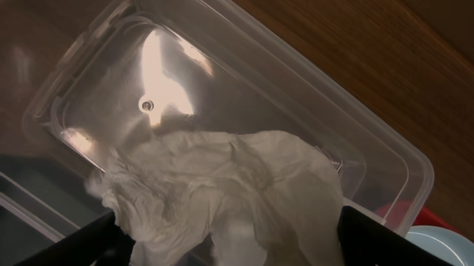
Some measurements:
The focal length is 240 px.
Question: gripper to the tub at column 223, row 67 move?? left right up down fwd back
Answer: Left by 0.016 m / up by 0.022 m / forward by 0.194 m

